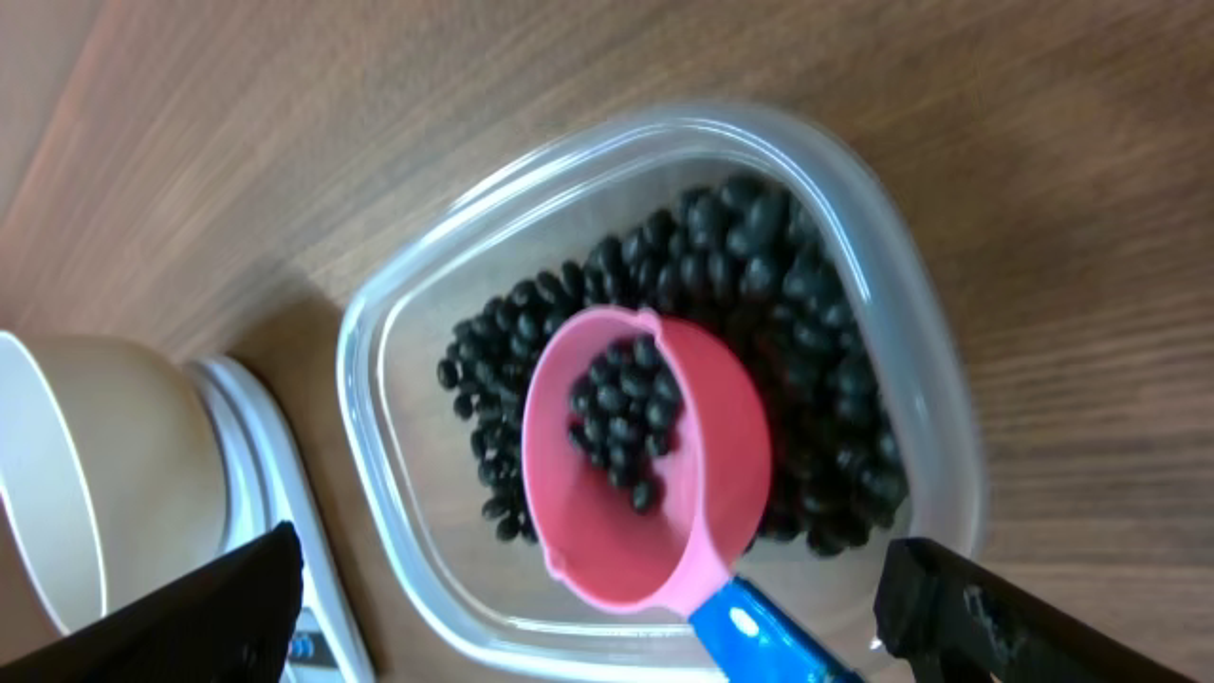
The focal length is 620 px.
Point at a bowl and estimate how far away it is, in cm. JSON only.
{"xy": [579, 190], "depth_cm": 13.3}
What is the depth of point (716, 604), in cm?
12.1
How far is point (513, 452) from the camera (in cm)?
20.4
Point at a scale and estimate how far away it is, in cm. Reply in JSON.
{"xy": [262, 471], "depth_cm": 33.4}
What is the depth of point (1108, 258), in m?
0.137
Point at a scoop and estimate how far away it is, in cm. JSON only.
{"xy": [634, 560], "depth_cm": 16.6}
